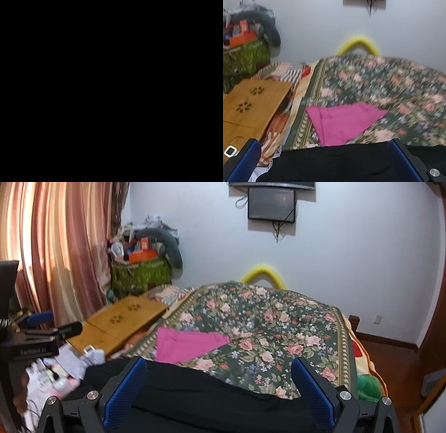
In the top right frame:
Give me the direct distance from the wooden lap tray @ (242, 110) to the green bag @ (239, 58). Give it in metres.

0.908 m

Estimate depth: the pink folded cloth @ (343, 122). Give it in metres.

0.512 m

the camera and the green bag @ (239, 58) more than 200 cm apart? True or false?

False

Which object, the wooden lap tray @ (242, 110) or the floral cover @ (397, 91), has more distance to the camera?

The floral cover

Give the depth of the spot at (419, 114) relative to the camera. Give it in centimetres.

47.6 cm

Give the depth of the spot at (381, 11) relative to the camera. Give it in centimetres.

130.4 cm

